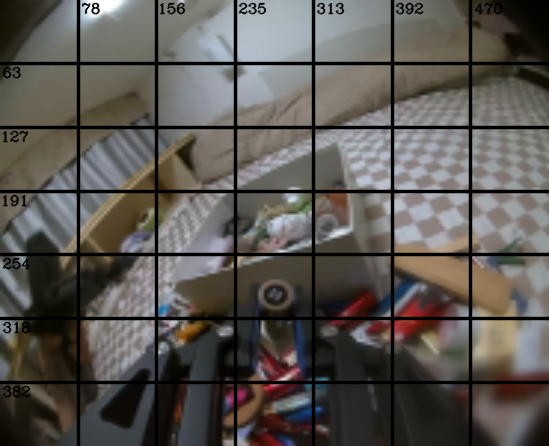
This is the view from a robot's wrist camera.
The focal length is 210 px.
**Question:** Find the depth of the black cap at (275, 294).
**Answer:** about 3.9 inches

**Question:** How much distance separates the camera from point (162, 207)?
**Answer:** about 46.8 inches

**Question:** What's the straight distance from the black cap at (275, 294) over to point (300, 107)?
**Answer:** about 38.4 inches

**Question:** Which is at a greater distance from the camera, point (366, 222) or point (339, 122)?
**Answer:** point (339, 122)

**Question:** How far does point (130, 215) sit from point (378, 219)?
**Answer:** about 46.0 inches

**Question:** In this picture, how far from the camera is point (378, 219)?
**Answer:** about 12.7 inches

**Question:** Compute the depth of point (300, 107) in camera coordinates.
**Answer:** about 33.2 inches

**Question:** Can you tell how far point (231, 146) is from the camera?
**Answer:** about 38.5 inches

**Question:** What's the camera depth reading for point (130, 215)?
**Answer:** about 37.9 inches

